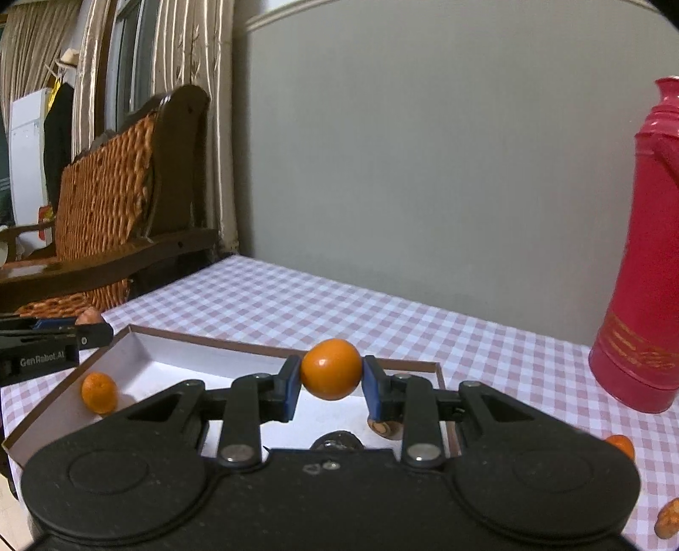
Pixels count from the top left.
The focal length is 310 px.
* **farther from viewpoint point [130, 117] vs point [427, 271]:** point [130, 117]
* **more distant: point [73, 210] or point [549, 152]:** point [73, 210]
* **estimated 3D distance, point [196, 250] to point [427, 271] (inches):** 18.0
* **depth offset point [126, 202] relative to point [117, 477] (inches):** 21.6
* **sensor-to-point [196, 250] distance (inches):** 24.3
